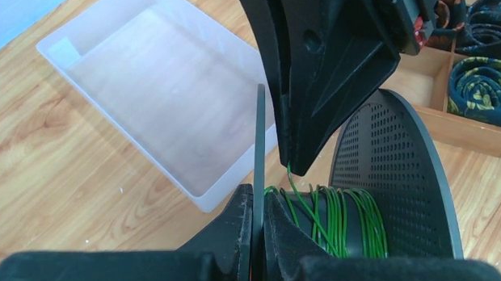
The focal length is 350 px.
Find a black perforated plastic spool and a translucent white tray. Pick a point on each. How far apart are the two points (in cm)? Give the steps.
Black perforated plastic spool: at (385, 163), depth ≈ 16.8 cm
Translucent white tray: at (166, 72), depth ≈ 46.1 cm
Offset across the image ≈ 21.5 cm
Depth offset = 46.1 - 16.8 = 29.3 cm
Distance = √(offset across the image² + depth offset²) = √(21.5² + 29.3²) = 36.3 cm
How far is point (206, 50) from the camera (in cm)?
47.3
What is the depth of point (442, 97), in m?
0.39
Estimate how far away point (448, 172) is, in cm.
39.5
